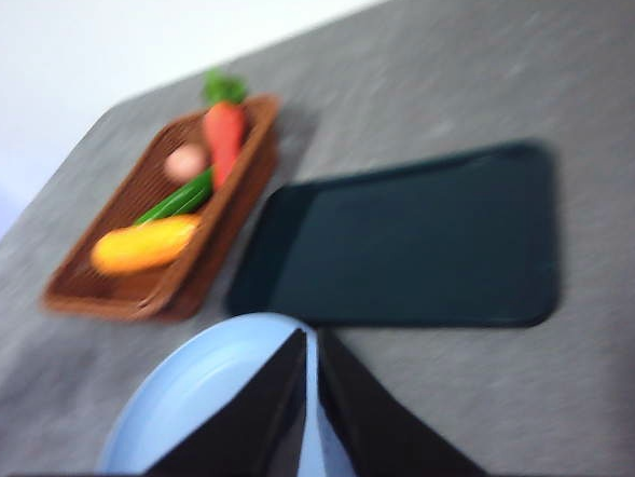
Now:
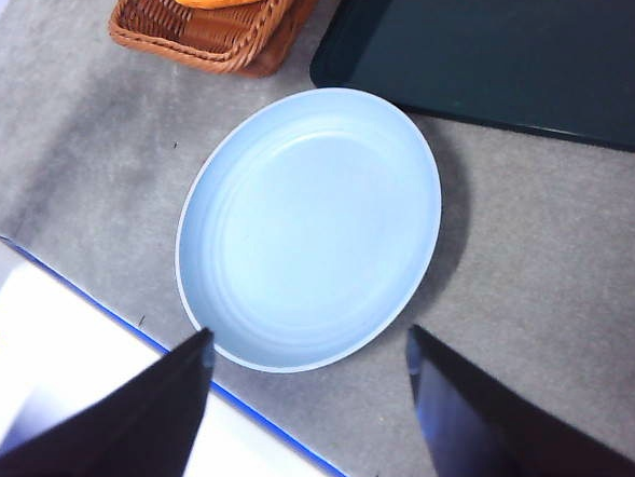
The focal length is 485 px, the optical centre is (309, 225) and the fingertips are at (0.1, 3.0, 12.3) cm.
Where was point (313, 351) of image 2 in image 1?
out of view
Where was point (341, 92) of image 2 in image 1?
[246, 320]
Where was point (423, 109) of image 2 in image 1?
[329, 320]
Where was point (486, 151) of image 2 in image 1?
[382, 350]
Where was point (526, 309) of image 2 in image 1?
out of view
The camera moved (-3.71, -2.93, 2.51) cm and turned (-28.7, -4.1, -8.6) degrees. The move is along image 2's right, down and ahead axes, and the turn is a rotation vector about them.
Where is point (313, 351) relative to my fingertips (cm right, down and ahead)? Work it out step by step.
Match in image 1: out of view, so can't triangulate
Estimated depth ≈ 29.4 cm
Right of the camera = (x − centre x) × depth / focal length = (313 − 309) × 29.4 / 485 = 0.2 cm
Down from the camera = (y − centre y) × depth / focal length = (351 − 225) × 29.4 / 485 = 7.6 cm
From the fingertips = (right, down, depth) − fingertips = (0.2, 7.6, 29.4) − (0.1, 3.0, 12.3) = (0.1, 4.6, 17.1) cm
Between the fingers? no
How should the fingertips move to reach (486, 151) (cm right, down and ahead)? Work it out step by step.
Match in image 1: (382, 350)
Lens distortion: small
Without the rotation = (382, 350) rotated by (28.7, 4.1, 8.6) degrees = (417, 115)
Disparity in x = 417 − 486 = -69 px
Pixels from centre = 417 − 309 = 108 px
Depth = (focal length × move right − pixels from centre × move ahead) / disparity = (485 × (-3.71) − 108 × 2.51) / (-69) = (-1799.35 − 271.08) / (-69) = -2070.43 / (-69) = 30.0 cm
Right of the camera = (x − centre x) × depth / focal length = (486 − 309) × 30.0 / 485 = 10.9 cm
Down from the camera = (y − centre y) × depth / focal length = (151 − 225) × 30.0 / 485 = -4.6 cm
From the fingertips = (right, down, depth) − fingertips = (10.9, -4.6, 30.0) − (0.1, 3.0, 12.3) = (10.8, -7.6, 17.7) cm
Between the fingers? no
